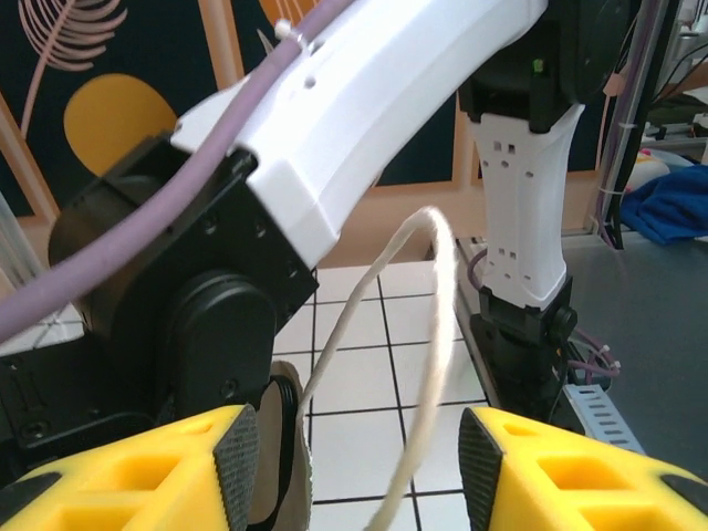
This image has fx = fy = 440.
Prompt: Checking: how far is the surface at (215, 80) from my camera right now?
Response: About 24.7 in.

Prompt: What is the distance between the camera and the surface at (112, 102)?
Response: About 25.2 in.

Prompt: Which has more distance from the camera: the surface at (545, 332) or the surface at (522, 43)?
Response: The surface at (545, 332).

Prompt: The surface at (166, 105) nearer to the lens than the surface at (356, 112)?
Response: No.

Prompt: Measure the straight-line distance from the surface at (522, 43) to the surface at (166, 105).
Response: About 22.0 in.

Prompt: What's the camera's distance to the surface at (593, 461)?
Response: About 2.7 in.

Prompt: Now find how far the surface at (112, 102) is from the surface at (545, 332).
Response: About 26.0 in.

